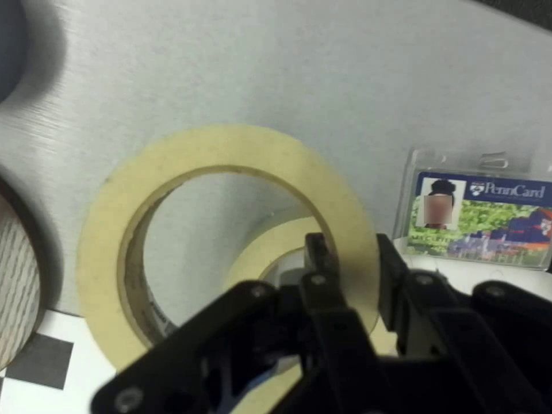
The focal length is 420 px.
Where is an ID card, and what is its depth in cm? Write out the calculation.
Pixel: (486, 217)
Edge pixels: (481, 260), (490, 177)
Span in pixels = sqrt((490 - 481)^2 + (260 - 177)^2) = 83 px
True span: about 5.4 cm
Depth = focal length * true span / span in pixels = 420 * 5.4 / 83 = 27.3 cm
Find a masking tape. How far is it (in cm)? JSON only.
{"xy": [256, 151], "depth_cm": 14.3}
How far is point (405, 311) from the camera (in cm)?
11.9
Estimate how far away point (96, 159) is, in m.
0.26
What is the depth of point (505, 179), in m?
0.26
